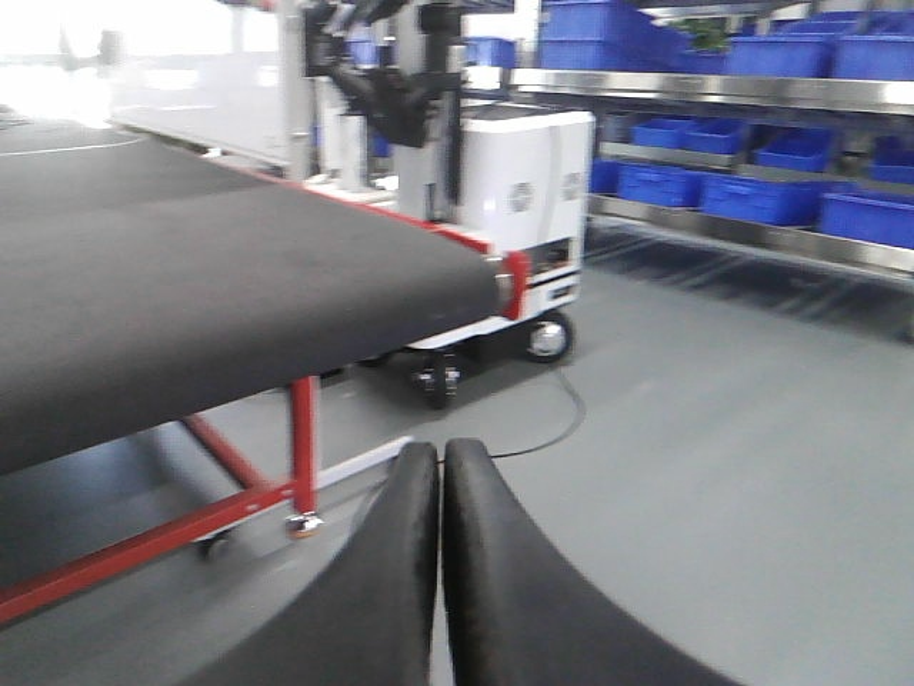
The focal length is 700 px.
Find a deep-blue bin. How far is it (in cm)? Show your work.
Position in the image: (659, 185)
Opposite edges: (618, 177), (700, 191)
Apparent size = √((700 − 618)² + (191 − 177)²) = 83 px
Physical size ≈ 37.9 cm
Depth = focal length × physical size / apparent size = 700 × 37.9 / 83 = 319.6 cm
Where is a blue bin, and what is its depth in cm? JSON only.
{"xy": [877, 217], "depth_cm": 253.5}
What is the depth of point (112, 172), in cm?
157.8
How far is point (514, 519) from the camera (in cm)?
9.0
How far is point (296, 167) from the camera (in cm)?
137.6
